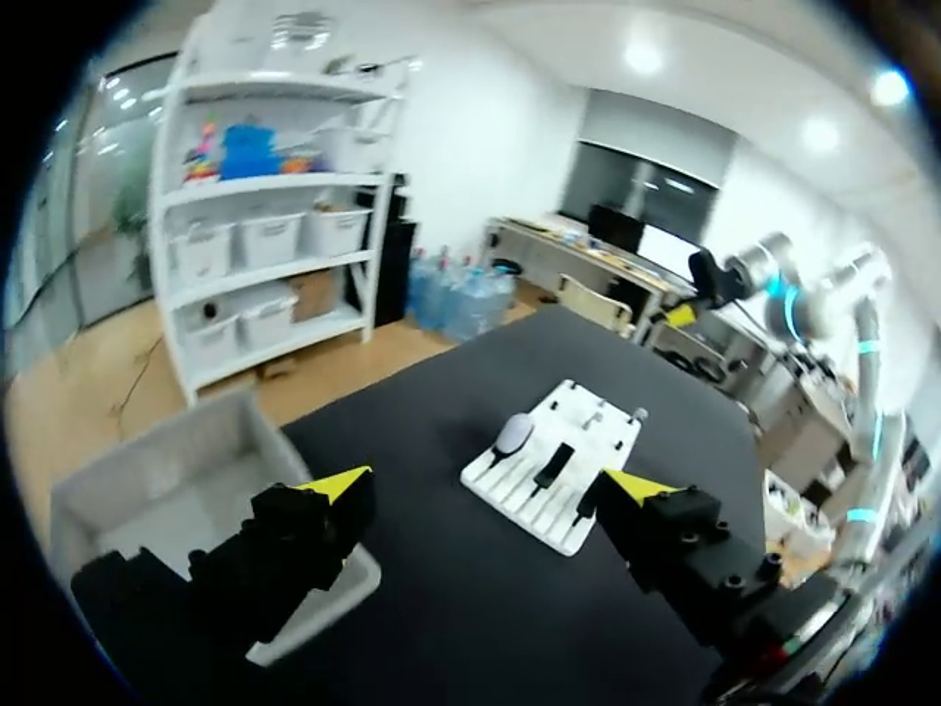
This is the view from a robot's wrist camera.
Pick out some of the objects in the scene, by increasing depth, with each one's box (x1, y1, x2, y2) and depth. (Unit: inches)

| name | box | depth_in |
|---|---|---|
| black plastic part | [534, 443, 573, 490] | 12.6 |
| white plastic tray | [462, 379, 641, 556] | 17.1 |
| white storage basket | [243, 213, 303, 268] | 41.9 |
| white storage basket | [316, 128, 391, 174] | 42.8 |
| white storage basket | [232, 282, 298, 349] | 47.1 |
| white storage basket | [309, 209, 372, 257] | 50.2 |
| brown cardboard box | [288, 271, 338, 322] | 61.1 |
| wooden chair | [557, 274, 634, 338] | 62.2 |
| white metal shelf | [188, 304, 366, 388] | 67.5 |
| large water bottle | [406, 247, 434, 318] | 79.2 |
| large water bottle | [416, 246, 450, 331] | 81.6 |
| large water bottle | [488, 268, 516, 328] | 82.6 |
| wooden desk | [488, 218, 693, 344] | 88.8 |
| black computer monitor | [588, 204, 644, 254] | 97.4 |

